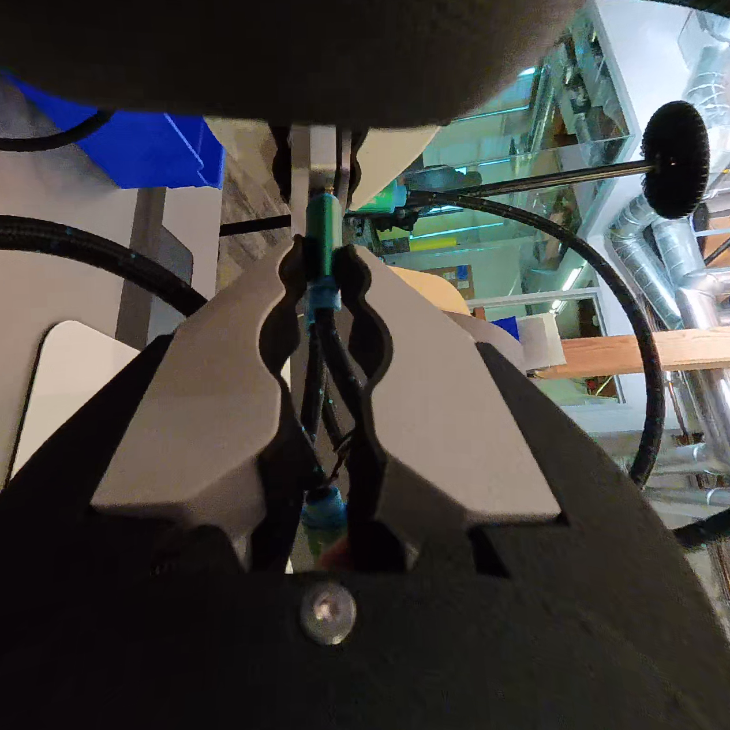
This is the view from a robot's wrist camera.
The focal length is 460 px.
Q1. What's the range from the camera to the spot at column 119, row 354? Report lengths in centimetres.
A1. 40

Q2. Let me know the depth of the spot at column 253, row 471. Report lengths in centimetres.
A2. 7

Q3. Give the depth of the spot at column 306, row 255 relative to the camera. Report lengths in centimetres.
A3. 13

